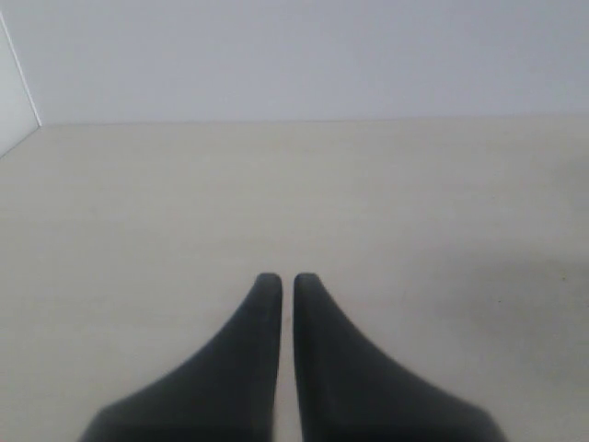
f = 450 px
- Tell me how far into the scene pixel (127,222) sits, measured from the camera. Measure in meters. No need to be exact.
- approximately 0.49 meters
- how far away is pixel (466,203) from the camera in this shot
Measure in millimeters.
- approximately 481 millimeters
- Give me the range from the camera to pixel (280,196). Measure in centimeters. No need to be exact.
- approximately 51 centimeters
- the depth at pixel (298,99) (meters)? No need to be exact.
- approximately 0.67 meters
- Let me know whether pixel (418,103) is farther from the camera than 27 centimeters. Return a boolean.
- true
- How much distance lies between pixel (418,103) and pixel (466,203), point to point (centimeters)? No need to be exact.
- approximately 23 centimeters
